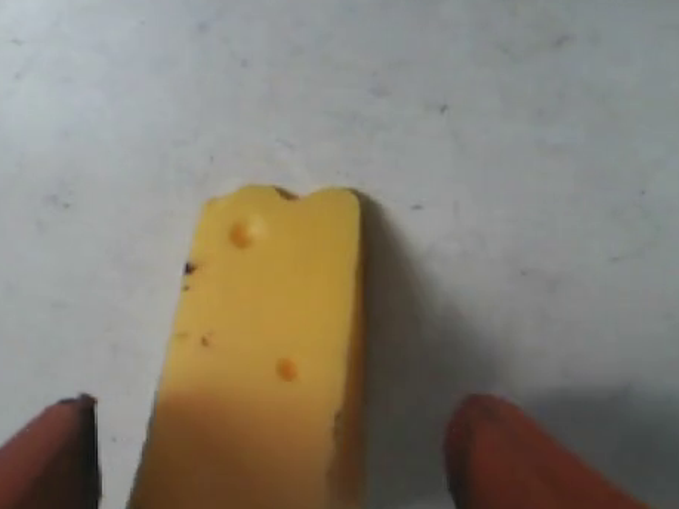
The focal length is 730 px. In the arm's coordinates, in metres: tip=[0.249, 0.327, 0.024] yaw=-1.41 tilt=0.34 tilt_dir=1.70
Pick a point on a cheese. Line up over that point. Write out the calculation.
Cheese: at (246, 497)
Going straight down, the gripper lands at: (281, 449)
Gap right in the picture: about -0.002 m
Gap up in the picture: about -0.002 m
Picture right, in the arm's axes = (cos(yaw), sin(yaw)) = (cos(-1.41), sin(-1.41)) = (0.160, -0.987)
Picture up, in the arm's axes = (-sin(yaw), cos(yaw)) = (0.987, 0.160)
Move = gap right * picture right + gap up * picture up = -0.002 * (0.160, -0.987) + (-0.002) * (0.987, 0.160) = (-0.002, 0.002) m
Goal = tip + move = (0.249, 0.327) + (-0.002, 0.002) = (0.247, 0.329) m
Distance to move = sqrt((-0.002)^2 + 0.002^2) = 0.003 m
Lined up before moving (within 0.02 m)? 0.003 < 0.02, so yes
